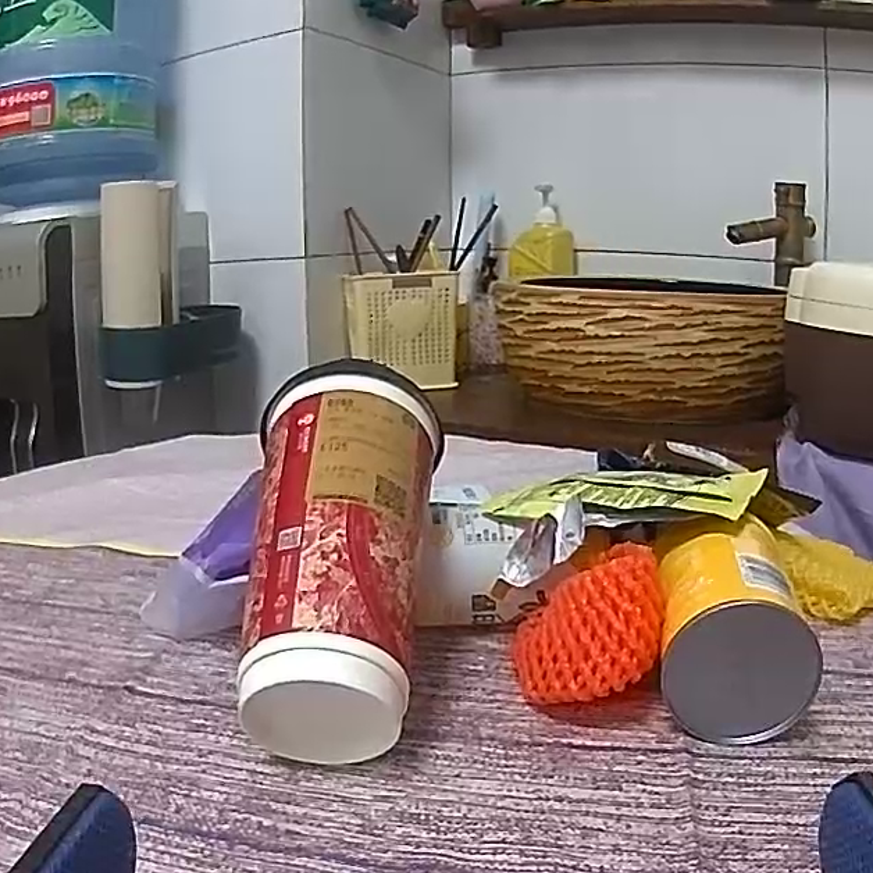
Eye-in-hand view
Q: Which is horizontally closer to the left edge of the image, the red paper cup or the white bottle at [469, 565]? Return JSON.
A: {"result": "the red paper cup"}
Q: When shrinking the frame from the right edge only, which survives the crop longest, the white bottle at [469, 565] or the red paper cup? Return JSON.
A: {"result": "the red paper cup"}
